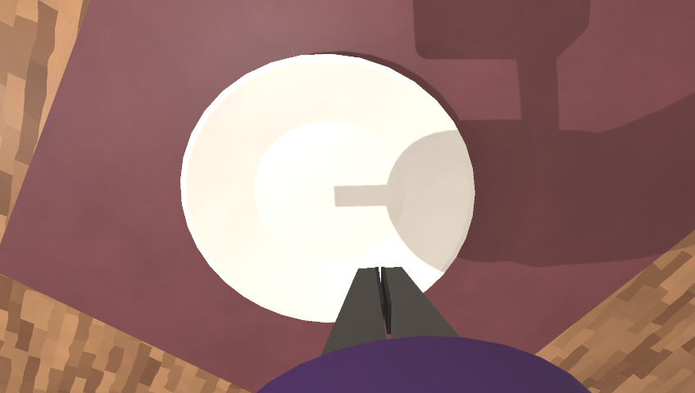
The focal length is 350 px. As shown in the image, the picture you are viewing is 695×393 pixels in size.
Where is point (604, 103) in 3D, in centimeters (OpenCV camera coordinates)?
(14.4, -5.2, 19.8)

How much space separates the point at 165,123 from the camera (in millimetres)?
206

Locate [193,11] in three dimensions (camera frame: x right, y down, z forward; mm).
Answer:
(-79, -95, 182)

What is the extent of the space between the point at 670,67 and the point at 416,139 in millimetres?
141

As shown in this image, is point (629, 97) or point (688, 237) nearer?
point (629, 97)

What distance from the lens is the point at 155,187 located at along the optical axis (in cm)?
22.2

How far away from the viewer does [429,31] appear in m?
0.185

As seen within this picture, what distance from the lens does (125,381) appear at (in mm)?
293

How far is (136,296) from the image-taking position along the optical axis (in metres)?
0.257

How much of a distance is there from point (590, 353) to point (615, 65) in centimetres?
21.3

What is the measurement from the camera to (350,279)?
0.236m

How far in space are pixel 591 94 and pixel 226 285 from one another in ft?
0.843

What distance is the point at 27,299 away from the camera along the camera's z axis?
260 millimetres

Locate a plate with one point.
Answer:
(324, 182)

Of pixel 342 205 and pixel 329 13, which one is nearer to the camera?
pixel 329 13

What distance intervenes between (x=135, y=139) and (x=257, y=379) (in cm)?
20.6

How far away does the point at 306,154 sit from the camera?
208 millimetres
